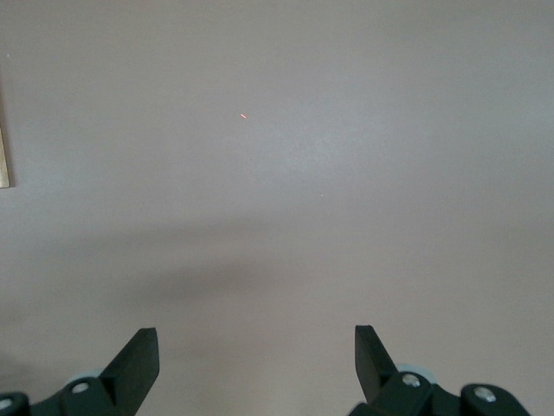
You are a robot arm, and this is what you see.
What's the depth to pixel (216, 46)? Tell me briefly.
Roughly 0.569 m from the viewpoint.
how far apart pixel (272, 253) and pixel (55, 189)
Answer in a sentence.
They're about 0.394 m apart.
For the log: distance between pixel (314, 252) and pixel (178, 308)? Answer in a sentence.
They're about 0.266 m apart.
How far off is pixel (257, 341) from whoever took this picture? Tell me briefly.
Looks like 0.617 m.
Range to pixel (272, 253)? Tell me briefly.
Close to 0.604 m.
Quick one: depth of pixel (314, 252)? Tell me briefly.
About 0.607 m from the camera.
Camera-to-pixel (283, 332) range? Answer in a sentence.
It's roughly 0.618 m from the lens.
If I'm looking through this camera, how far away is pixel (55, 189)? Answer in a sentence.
The camera is 0.578 m from pixel (55, 189).
